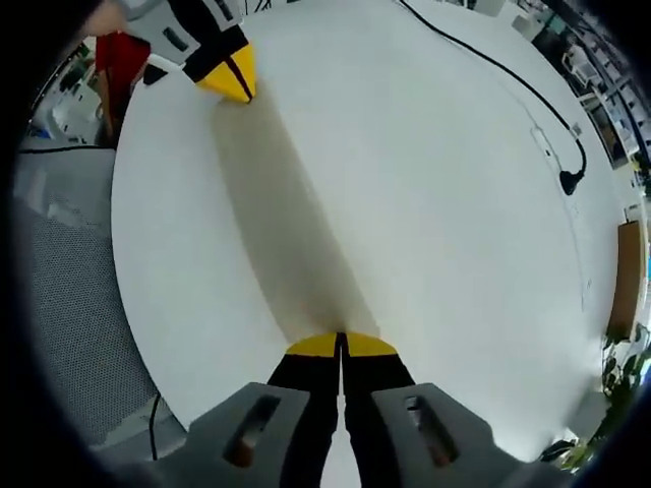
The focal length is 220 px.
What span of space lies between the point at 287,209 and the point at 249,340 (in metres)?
0.109

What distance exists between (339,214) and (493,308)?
164mm

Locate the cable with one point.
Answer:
[510,74]

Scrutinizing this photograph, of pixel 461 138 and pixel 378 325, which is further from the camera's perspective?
pixel 461 138

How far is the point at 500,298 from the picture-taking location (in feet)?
0.495

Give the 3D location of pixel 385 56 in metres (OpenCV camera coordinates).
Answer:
(0.059, -0.221, 0.186)

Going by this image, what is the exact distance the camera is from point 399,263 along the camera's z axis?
0.156 metres

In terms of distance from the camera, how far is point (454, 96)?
177 mm

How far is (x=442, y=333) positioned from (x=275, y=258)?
148 millimetres

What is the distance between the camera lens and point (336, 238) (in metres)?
0.158

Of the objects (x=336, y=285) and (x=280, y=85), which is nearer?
(x=336, y=285)

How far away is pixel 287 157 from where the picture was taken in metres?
0.167

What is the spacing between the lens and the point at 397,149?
0.551ft

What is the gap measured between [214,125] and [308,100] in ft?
0.334

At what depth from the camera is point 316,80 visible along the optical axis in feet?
0.591

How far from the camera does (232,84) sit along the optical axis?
0.395 ft

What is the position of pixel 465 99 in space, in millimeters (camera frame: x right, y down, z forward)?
(151, -162, 177)

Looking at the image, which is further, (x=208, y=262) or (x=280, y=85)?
(x=280, y=85)
